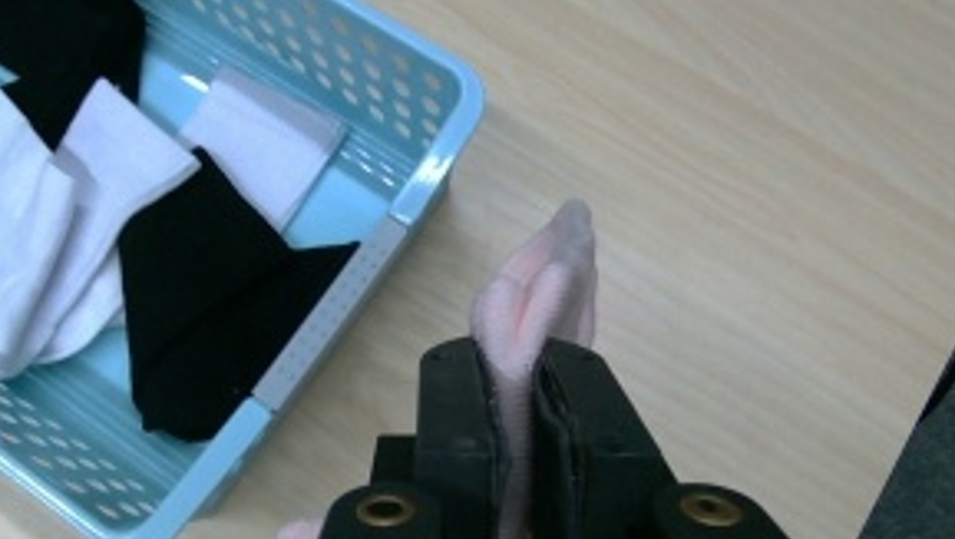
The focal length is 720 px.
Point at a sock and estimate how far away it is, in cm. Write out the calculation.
Location: (269, 140)
Edges: (199, 107), (314, 179)
Span in the image = √((314 - 199)² + (179 - 107)²) = 136 px
Physical span ≈ 6.8 cm
Depth = focal length · physical span / span in the image = 720 · 6.8 / 136 = 36.0 cm
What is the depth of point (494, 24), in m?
0.365
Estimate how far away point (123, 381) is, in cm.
32.2
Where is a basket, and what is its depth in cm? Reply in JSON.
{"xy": [246, 14], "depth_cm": 32.4}
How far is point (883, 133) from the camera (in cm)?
35.2
